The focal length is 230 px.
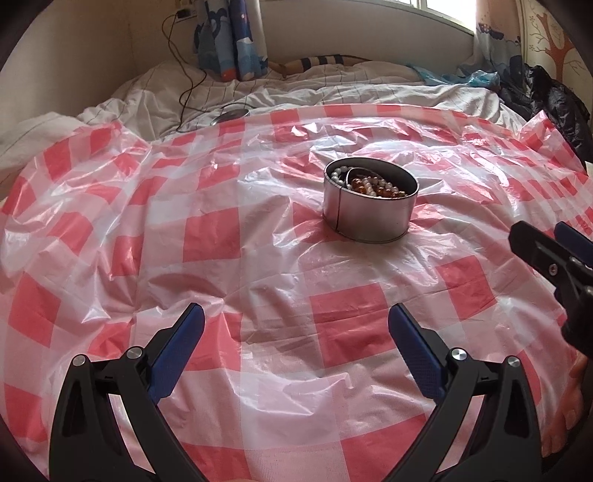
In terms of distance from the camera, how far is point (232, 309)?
0.18m

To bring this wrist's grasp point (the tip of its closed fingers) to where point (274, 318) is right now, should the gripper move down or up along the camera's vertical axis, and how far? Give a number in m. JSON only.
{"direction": "down", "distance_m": 0.022}

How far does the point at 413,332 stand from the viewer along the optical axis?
8.3cm

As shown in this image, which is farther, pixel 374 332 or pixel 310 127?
pixel 310 127

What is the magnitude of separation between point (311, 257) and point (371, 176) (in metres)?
0.13

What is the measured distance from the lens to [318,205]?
24.6 centimetres

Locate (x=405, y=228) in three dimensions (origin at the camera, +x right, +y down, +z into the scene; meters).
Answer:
(0.112, -0.012, 0.211)

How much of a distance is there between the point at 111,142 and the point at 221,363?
44.0 cm

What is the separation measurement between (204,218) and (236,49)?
73.0 centimetres

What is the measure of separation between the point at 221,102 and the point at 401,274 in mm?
687

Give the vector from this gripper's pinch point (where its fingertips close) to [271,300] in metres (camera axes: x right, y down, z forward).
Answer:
(-0.017, 0.010, 0.040)

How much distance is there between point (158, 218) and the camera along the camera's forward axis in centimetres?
22.4

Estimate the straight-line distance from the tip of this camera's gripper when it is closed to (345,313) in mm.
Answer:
48

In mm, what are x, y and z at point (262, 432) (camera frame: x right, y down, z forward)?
(-18, 111, 97)

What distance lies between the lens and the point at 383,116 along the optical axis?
401 millimetres

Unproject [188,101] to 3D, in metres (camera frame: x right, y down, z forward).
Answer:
(-0.331, -0.436, 0.562)

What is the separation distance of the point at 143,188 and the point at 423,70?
1103 millimetres

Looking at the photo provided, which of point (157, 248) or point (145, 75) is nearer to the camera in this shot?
point (157, 248)

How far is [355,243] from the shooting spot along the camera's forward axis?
0.675 feet

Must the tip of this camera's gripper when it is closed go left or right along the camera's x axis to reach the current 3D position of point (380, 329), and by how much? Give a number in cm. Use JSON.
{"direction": "right", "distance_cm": 6.1}

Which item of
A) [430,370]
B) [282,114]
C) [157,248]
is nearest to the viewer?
[430,370]

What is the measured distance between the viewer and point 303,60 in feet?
2.37

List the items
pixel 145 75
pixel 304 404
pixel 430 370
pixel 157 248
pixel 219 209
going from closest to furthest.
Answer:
pixel 430 370
pixel 304 404
pixel 157 248
pixel 219 209
pixel 145 75

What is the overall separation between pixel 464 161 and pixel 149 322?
1.621 feet

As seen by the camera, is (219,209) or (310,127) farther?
(310,127)

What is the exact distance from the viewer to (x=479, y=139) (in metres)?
0.38

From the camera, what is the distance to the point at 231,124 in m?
0.43
